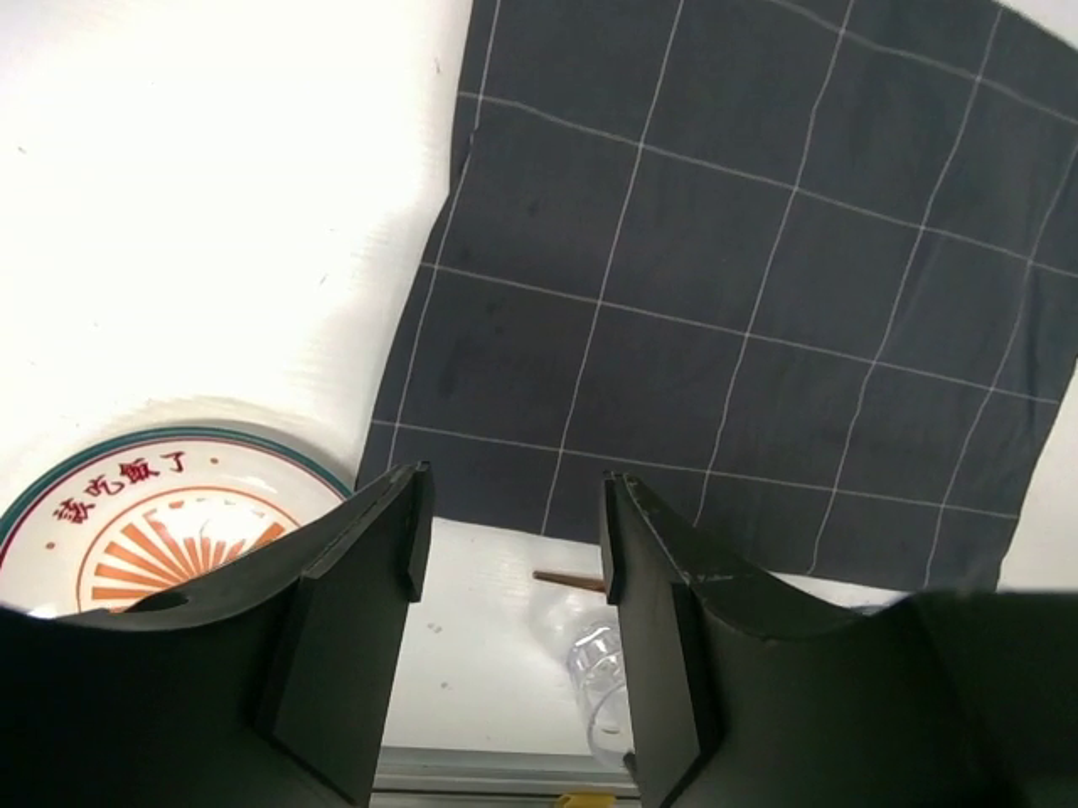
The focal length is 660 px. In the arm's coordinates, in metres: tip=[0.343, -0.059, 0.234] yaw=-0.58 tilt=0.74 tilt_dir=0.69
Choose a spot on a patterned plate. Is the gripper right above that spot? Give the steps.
Patterned plate: pixel (152, 509)
Where the gripper would land: (423, 368)
Gap right in the picture ~ -0.141 m
Gap up in the picture ~ -0.071 m
Picture right, in the arm's axes = (cos(yaw), sin(yaw)) = (cos(-0.58), sin(-0.58)) = (0.836, -0.548)
Picture up, in the arm's axes = (-sin(yaw), cos(yaw)) = (0.548, 0.836)
Move = gap right * picture right + gap up * picture up = -0.141 * (0.836, -0.548) + (-0.071) * (0.548, 0.836) = (-0.157, 0.018) m
Goal = tip + move = (0.343, -0.059) + (-0.157, 0.018) = (0.186, -0.041) m
Distance to move = sqrt((-0.157)**2 + 0.018**2) = 0.158 m
Lined up (within 0.02 m)? 0.158 >= 0.02, so no
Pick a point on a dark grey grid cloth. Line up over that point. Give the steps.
Dark grey grid cloth: pixel (750, 265)
Where the gripper would land: (423, 368)
Gap right in the picture ~ 0.192 m
Gap up in the picture ~ 0.056 m
Picture right, in the arm's axes = (cos(yaw), sin(yaw)) = (cos(-0.58), sin(-0.58)) = (0.836, -0.548)
Picture up, in the arm's axes = (-sin(yaw), cos(yaw)) = (0.548, 0.836)
Move = gap right * picture right + gap up * picture up = 0.192 * (0.836, -0.548) + 0.056 * (0.548, 0.836) = (0.191, -0.058) m
Goal = tip + move = (0.343, -0.059) + (0.191, -0.058) = (0.534, -0.117) m
Distance to move = sqrt(0.191**2 + (-0.058)**2) = 0.200 m
Lined up before moving (within 0.02 m)? 0.200 >= 0.02, so no
